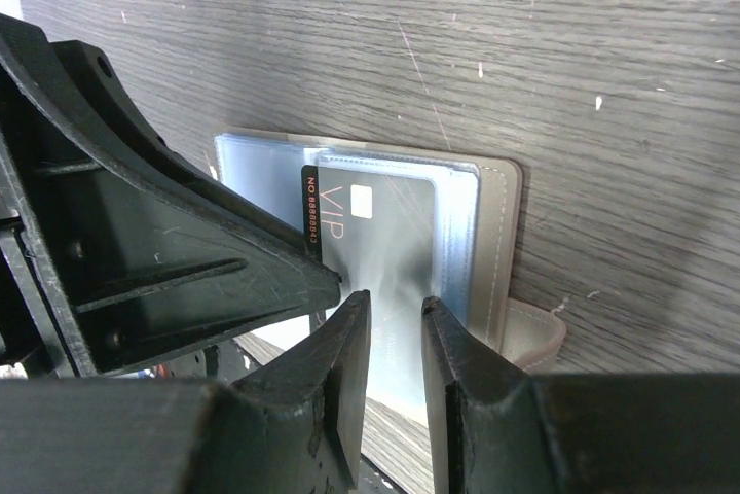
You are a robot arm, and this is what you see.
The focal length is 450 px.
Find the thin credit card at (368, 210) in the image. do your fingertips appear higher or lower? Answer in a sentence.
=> In the image, the fingertips appear lower than the thin credit card at (368, 210).
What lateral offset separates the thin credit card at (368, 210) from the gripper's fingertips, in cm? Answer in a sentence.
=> It's 0.9 centimeters to the left.
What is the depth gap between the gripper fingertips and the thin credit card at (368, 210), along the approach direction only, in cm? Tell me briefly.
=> 3.0 centimeters along the approach axis.
